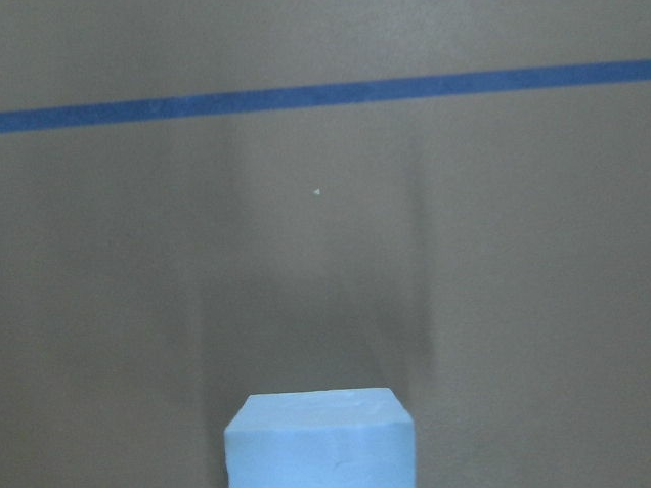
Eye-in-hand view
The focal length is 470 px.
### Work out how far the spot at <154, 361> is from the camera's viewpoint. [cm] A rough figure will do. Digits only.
21

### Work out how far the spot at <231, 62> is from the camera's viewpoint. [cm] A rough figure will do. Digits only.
22

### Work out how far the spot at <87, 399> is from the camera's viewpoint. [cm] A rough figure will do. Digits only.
21

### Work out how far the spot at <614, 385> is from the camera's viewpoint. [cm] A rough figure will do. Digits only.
21

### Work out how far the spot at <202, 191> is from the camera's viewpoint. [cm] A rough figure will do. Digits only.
22

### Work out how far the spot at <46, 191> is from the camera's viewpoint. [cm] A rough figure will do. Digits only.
22

